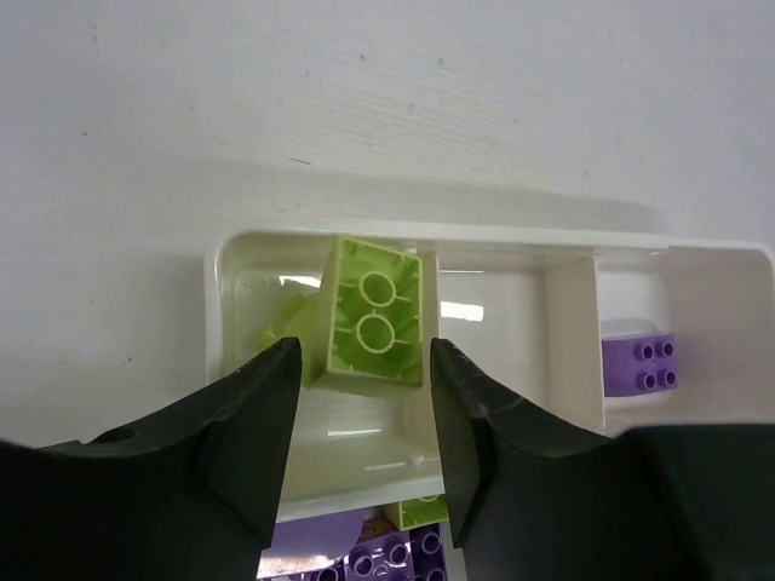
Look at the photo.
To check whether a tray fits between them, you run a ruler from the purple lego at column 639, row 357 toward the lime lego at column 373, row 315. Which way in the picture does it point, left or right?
Left
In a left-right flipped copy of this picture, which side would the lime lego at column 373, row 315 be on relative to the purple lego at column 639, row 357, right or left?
Right
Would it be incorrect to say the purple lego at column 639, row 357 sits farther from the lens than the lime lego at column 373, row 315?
No
